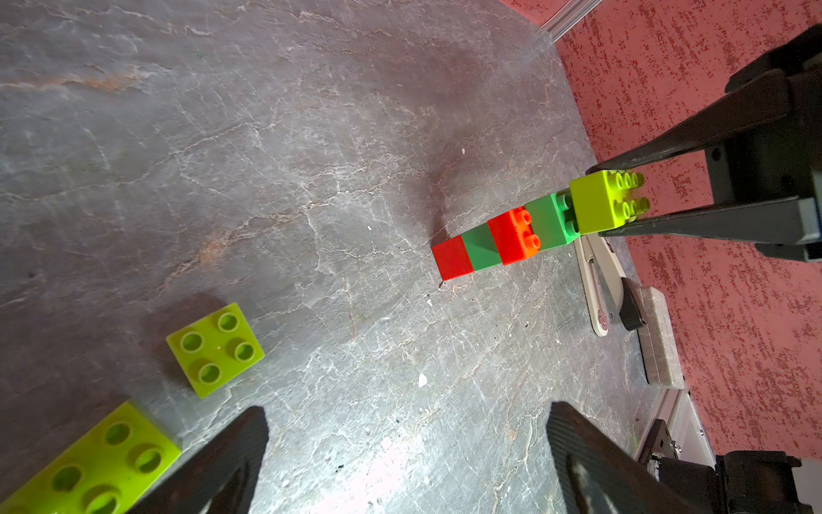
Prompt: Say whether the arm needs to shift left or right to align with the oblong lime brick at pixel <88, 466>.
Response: left

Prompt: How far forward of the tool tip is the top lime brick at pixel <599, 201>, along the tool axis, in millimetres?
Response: 99

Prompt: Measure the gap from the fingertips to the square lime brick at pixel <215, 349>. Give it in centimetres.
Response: 10.4

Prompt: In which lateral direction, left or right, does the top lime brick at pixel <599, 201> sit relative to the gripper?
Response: right

